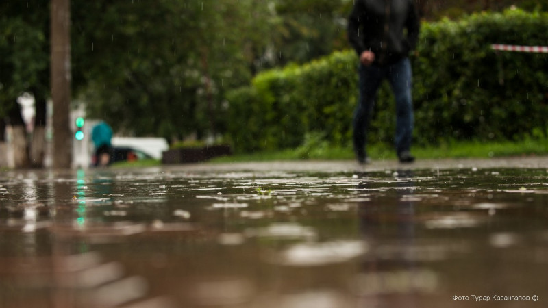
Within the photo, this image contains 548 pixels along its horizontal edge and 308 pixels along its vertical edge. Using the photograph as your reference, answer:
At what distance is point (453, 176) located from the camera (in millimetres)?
7770

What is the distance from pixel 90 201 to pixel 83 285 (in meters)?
3.40

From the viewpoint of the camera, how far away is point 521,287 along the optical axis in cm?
236

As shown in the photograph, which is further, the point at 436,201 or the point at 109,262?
the point at 436,201

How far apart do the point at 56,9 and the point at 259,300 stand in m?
17.6

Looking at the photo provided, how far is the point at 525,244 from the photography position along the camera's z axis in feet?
10.3

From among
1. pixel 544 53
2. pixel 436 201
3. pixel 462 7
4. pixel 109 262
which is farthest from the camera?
pixel 462 7

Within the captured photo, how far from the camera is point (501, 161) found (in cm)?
1160

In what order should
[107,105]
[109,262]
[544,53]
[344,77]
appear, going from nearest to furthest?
1. [109,262]
2. [544,53]
3. [344,77]
4. [107,105]

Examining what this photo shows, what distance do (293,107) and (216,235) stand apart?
18.6 meters

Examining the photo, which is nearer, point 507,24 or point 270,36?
point 507,24

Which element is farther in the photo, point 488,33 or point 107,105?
point 107,105

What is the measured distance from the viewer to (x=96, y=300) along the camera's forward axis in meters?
2.32

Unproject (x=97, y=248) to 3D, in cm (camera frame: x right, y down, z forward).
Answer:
(-64, 34, 334)

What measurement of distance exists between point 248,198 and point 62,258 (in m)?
2.72

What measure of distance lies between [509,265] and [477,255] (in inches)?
8.8

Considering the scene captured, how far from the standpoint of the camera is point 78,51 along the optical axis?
25.0 m

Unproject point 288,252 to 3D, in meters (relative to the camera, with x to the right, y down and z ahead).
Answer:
(0.05, 0.33, 3.06)

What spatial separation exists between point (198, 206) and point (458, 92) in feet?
35.5

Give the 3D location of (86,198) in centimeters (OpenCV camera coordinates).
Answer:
(-126, 30, 622)

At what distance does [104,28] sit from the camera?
84.6 ft

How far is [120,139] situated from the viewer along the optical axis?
46.5 metres

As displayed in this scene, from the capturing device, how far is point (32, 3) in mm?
24406
